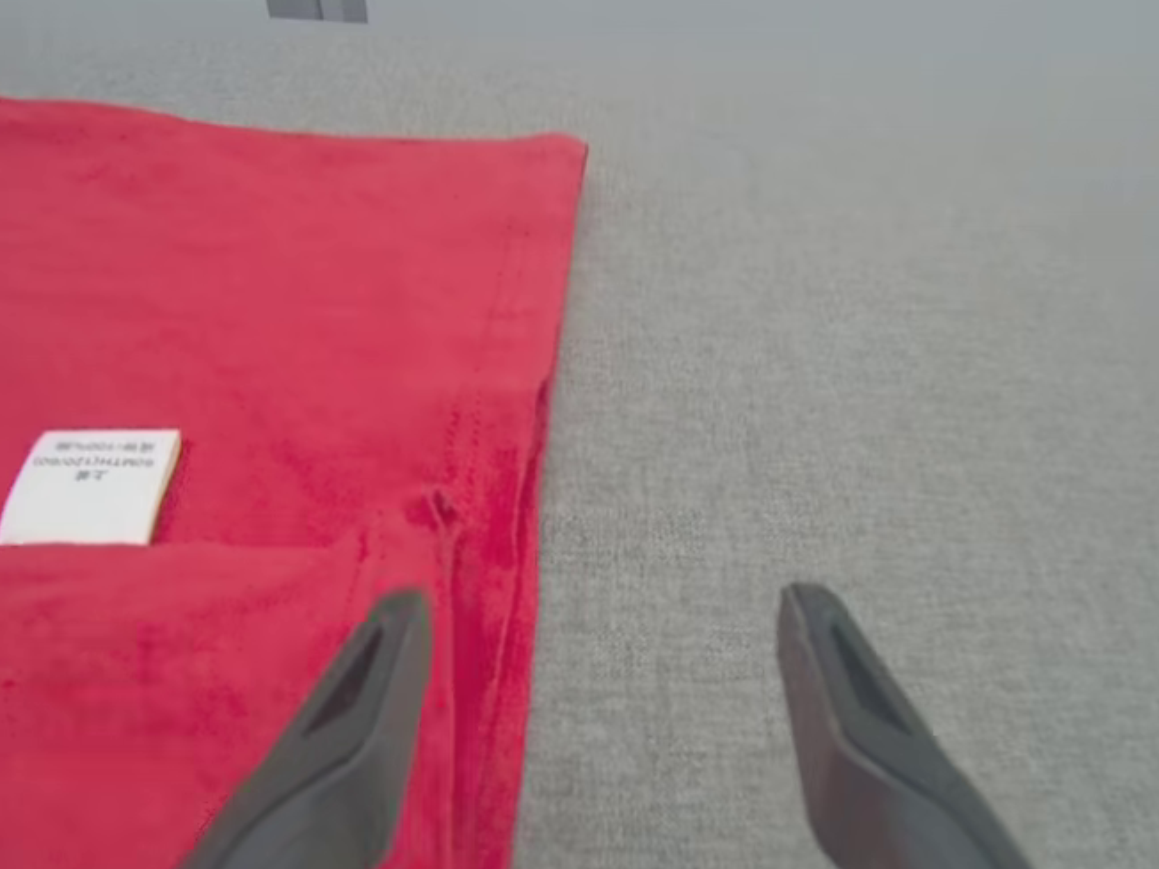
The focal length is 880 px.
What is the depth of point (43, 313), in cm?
19.8
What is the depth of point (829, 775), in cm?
8.5
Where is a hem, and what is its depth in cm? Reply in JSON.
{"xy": [523, 411], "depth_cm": 18.3}
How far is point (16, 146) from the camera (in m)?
0.249
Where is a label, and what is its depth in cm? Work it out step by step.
Pixel: (91, 486)
Edges: (13, 487), (167, 487)
Size in the image = 167 - 13 = 154 px
Physical size ≈ 2.8 cm
Depth = focal length × physical size / size in the image = 880 × 2.8 / 154 = 16.0 cm
